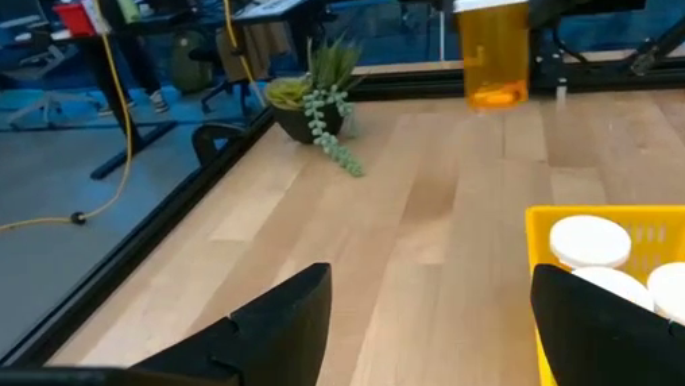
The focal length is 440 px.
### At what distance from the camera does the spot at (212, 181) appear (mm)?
roughly 553 millimetres

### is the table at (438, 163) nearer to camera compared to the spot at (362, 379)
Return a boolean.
false

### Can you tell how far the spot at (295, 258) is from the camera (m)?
roughly 0.403 metres

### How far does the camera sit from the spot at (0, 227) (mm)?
roughly 2469 millimetres

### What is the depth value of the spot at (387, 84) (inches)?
roughly 27.8 inches

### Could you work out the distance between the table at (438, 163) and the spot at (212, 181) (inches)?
roughly 10.9 inches

